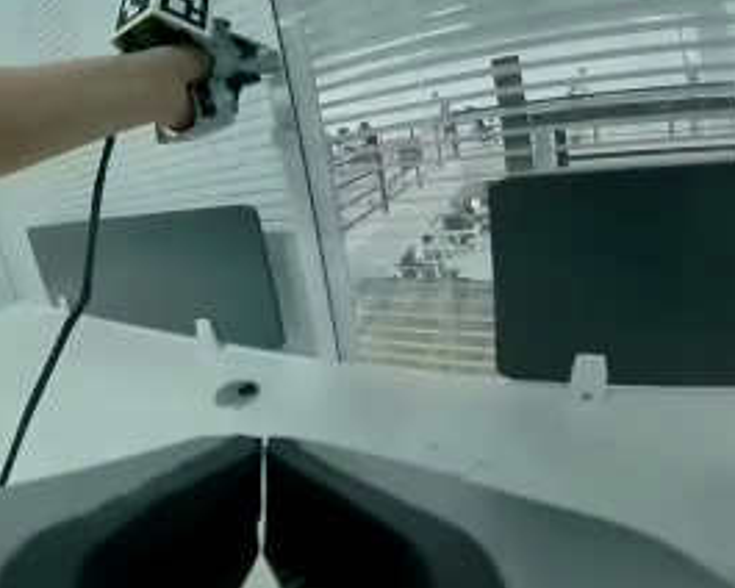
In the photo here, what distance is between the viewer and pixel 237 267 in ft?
2.028

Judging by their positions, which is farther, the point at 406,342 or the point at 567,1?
the point at 406,342

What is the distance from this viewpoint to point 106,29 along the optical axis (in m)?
0.545

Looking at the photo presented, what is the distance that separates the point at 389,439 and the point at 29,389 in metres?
0.641

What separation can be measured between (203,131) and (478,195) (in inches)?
12.29

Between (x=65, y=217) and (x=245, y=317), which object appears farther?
(x=65, y=217)

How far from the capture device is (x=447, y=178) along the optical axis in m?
0.486

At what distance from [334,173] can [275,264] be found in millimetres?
168

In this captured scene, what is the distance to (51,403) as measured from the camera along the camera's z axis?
0.571 m

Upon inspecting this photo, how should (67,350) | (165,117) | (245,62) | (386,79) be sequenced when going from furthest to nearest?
(67,350) → (386,79) → (245,62) → (165,117)

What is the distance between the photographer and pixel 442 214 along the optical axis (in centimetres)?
50.5

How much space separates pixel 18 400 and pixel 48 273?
1.488 ft

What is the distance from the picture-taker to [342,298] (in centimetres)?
60.0

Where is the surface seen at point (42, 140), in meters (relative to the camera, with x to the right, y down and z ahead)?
(-0.244, -0.114, 0.242)

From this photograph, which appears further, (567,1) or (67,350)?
(67,350)

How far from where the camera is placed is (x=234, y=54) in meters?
0.368

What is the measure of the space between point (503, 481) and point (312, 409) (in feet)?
0.811

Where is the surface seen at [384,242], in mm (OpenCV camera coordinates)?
(23, -66, 548)

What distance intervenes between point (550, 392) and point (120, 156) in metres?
0.777

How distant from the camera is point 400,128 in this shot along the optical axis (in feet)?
1.582

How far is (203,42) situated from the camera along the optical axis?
1.067 ft

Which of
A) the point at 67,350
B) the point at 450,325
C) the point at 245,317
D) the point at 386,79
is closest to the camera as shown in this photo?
the point at 386,79

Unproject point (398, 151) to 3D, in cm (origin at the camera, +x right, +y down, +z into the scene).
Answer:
(4.1, -17.0, 49.4)
